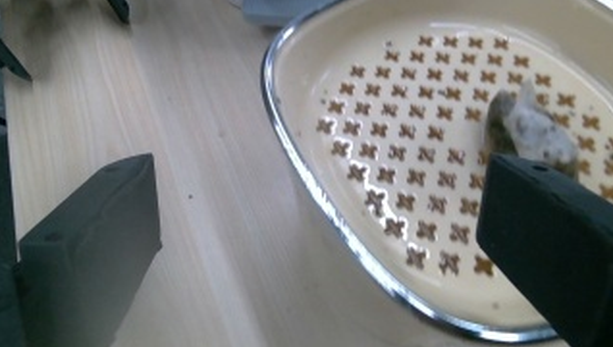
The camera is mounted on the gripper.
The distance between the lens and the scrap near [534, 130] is fourteen centimetres.
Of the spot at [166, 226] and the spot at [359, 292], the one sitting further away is the spot at [166, 226].
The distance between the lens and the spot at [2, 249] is thirty-four centimetres.
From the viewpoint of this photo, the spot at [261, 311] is twenty-four centimetres away.
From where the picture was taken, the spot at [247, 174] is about twenty-eight centimetres away.
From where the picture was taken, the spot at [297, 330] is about twenty-four centimetres away.
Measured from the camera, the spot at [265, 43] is thirty-four centimetres away.
